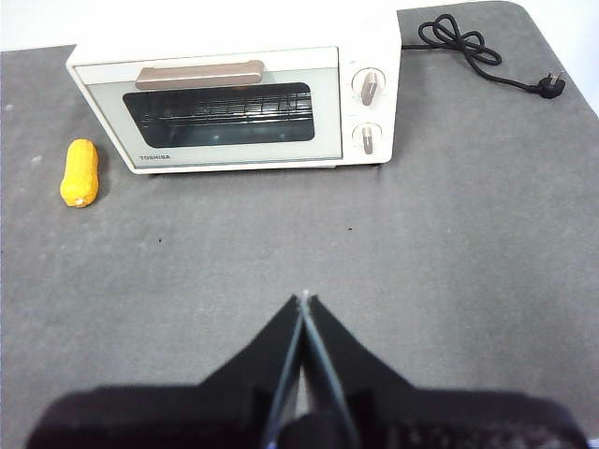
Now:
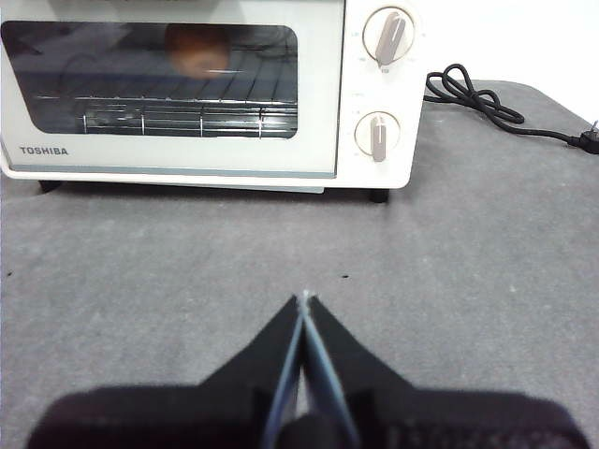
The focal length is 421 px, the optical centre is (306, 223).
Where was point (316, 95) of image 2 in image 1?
[325, 117]
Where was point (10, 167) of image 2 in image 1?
[135, 168]
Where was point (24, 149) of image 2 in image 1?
[142, 157]
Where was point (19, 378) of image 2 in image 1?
[190, 300]
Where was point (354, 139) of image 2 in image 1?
[352, 139]
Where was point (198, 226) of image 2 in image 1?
[258, 197]
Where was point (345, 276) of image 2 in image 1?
[350, 229]
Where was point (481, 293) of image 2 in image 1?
[429, 235]
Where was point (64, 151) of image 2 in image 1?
[167, 156]
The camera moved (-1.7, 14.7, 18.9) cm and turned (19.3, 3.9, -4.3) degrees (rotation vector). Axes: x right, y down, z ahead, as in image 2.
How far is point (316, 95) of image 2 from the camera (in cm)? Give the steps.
In image 1: (325, 117)
Lens distortion: small
Without the rotation = (325, 117) rotated by (-19.3, -3.9, 4.3) degrees = (298, 262)
Disparity in y = 262 - 95 = 167 px
Pixels from centre = 262 - 223 = 39 px
Depth = (focal length * move down - pixels from centre * move ahead) / disparity = (421 * 14.7 - 39 * 18.9) / 167 = (6188.7 - 737.1) / 167 = 5451.6 / 167 = 32.6 cm
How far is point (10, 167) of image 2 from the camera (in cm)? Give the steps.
In image 1: (135, 168)
Lens distortion: small
Without the rotation = (135, 168) rotated by (-19.3, -3.9, 4.3) degrees = (98, 297)
Disparity in y = 297 - 167 = 130 px
Pixels from centre = 297 - 223 = 74 px
Depth = (focal length * move down - pixels from centre * move ahead) / disparity = (421 * 14.7 - 74 * 18.9) / 130 = (6188.7 - 1398.6) / 130 = 4790.1 / 130 = 36.8 cm
